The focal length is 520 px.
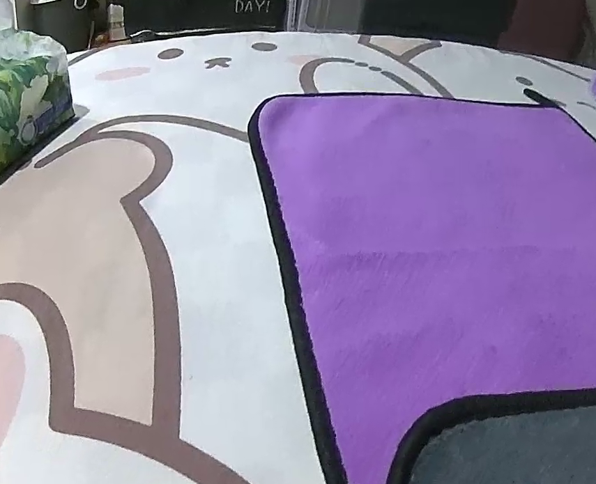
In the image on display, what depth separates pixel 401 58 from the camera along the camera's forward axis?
0.49 meters

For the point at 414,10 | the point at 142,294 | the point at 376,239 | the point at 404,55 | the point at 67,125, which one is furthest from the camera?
the point at 414,10

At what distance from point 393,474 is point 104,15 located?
2.24 m

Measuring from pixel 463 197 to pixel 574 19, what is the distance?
77.70 inches

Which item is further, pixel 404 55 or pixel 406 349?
pixel 404 55

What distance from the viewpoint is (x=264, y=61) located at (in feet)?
1.49

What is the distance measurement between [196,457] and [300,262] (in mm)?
106

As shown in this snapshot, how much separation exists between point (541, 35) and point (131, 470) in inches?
83.23

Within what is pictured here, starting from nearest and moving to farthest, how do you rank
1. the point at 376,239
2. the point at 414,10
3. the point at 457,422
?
1. the point at 457,422
2. the point at 376,239
3. the point at 414,10

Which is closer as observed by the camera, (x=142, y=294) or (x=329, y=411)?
(x=329, y=411)

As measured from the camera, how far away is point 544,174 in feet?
1.11

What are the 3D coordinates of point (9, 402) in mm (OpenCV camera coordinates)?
(-124, 57, 188)

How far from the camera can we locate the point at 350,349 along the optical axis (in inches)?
8.21

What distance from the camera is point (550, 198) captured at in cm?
31.4

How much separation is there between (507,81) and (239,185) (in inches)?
12.86

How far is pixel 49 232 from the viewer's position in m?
0.27

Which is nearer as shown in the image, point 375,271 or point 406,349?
point 406,349

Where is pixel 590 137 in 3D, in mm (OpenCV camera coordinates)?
(248, -106, 404)

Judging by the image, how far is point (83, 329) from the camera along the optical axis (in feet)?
0.72

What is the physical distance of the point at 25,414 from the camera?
0.606ft

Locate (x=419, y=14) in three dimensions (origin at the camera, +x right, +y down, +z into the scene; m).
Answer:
(0.250, -0.548, 1.120)

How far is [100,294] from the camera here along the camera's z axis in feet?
0.77

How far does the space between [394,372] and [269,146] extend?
0.18 m
